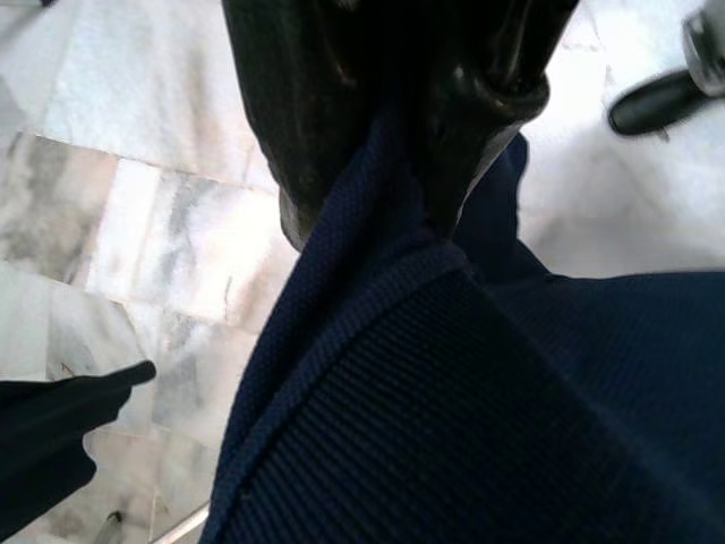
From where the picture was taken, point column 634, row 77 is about 628 mm away.
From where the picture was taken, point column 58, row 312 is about 984 mm away.
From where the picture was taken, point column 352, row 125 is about 60 mm away.
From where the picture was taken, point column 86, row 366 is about 978 mm away.
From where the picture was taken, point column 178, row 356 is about 911 mm away.
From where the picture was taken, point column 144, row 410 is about 949 mm away.
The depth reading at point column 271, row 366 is 61 mm.
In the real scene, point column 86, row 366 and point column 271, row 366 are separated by 1107 mm, point to point.
